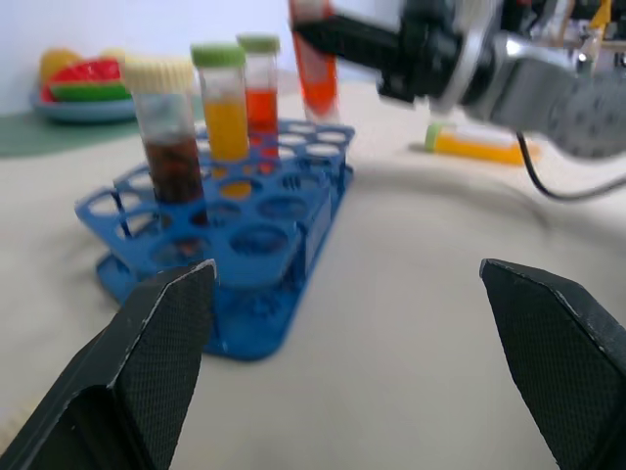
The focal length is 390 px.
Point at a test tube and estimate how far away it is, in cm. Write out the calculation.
Pixel: (261, 48)
Endpoints: (258, 34), (258, 132)
Apparent span = 132 - 34 = 98 px
Real span ≈ 7.8 cm
Distance = focal length × real span / apparent span = 390 × 7.8 / 98 = 31.0 cm
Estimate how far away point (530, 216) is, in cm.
30.7
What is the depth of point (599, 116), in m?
0.26
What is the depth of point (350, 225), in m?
0.29
